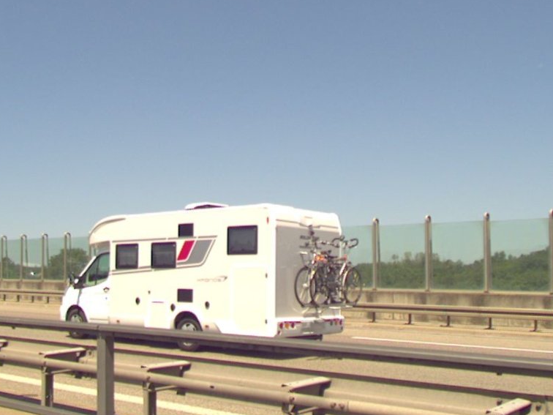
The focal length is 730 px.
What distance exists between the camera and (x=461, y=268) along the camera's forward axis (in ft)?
38.2

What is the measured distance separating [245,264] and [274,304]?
38.8 inches

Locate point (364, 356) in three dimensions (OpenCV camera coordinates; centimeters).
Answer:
(170, 281, 1428)

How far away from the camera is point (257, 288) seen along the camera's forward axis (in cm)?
1325

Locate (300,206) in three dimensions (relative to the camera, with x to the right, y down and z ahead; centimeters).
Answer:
(39, 0, 1283)

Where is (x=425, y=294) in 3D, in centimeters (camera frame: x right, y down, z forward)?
(242, 140, 1219)

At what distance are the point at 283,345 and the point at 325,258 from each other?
1.71 m

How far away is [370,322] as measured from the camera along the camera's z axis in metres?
11.8

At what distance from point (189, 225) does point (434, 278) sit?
4.84 m

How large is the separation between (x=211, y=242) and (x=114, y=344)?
379 centimetres

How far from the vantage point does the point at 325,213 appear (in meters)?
12.5

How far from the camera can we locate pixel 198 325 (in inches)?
552

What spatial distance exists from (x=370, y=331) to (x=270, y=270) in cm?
224

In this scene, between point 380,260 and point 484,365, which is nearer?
point 380,260

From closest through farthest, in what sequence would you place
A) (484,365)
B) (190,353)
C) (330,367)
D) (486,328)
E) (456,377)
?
(456,377) → (330,367) → (484,365) → (190,353) → (486,328)

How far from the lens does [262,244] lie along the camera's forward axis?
13.3m

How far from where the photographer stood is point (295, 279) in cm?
1277

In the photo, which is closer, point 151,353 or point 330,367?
point 330,367

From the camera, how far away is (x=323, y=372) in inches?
448

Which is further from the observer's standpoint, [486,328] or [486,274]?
[486,328]

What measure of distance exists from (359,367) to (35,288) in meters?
29.7

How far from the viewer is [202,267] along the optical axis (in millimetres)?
14109

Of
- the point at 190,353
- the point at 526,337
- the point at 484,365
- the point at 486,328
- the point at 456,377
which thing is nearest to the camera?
the point at 456,377
